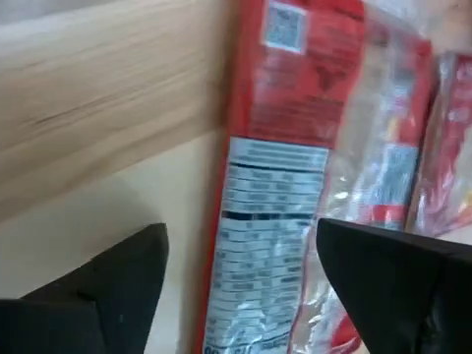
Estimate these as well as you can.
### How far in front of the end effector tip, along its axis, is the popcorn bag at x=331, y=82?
1.6 centimetres

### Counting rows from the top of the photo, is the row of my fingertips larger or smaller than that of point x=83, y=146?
larger

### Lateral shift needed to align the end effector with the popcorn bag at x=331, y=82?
right 3.1 centimetres

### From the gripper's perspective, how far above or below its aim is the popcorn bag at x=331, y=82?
up 5.0 centimetres

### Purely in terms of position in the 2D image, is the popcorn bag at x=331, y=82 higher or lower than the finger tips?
higher

